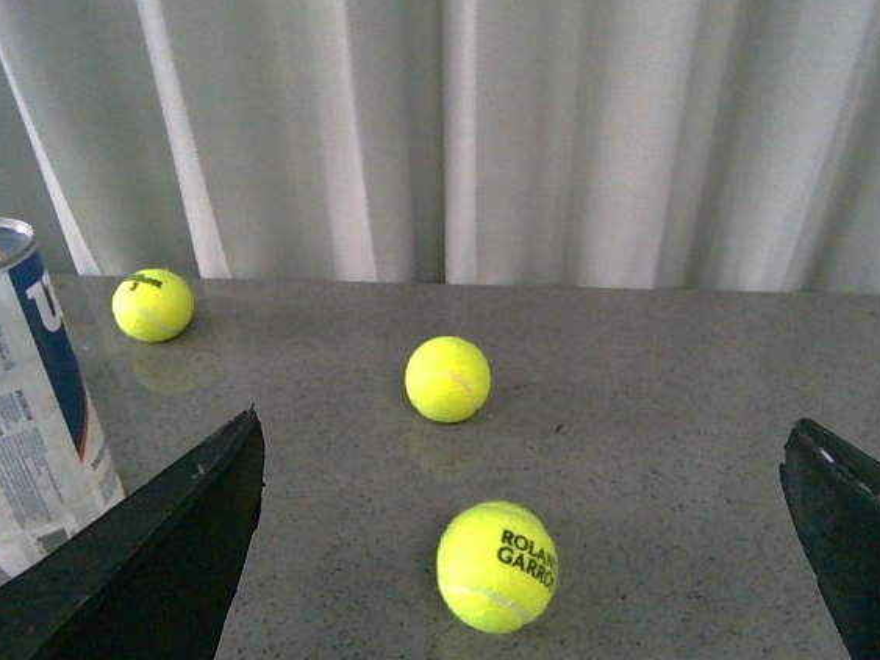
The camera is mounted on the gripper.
**In this picture, the tennis can at [39, 476] is left of the gripper or right?**
left

**How far are the tips of the gripper jaws from the tennis ball at [497, 559] in mm? Number only.**
257

**Going by the picture from the wrist, should the gripper shift up or shift down to point at the tennis can at [39, 476]?**
down

**Please estimate how far the tennis can at [39, 476] lies ahead of the gripper tips along its pointing axis. Measure in mm. Number only.**
155

